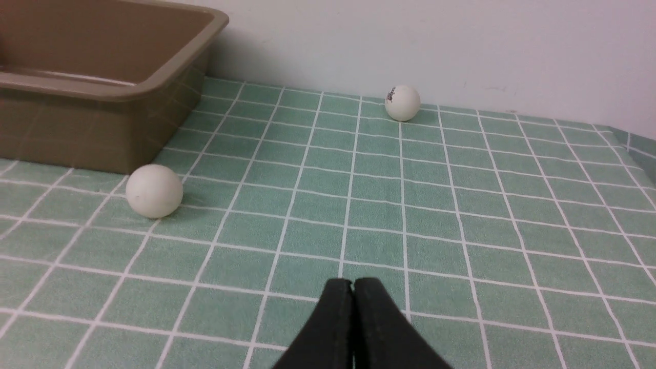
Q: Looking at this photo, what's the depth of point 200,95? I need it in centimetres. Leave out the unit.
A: 51.8
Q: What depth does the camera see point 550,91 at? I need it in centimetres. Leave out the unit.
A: 56.7
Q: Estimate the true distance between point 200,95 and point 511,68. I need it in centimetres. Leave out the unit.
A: 36.2
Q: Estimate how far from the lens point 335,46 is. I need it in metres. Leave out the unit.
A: 0.551
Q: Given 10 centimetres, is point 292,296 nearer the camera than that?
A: Nope
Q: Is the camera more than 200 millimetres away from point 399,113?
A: Yep
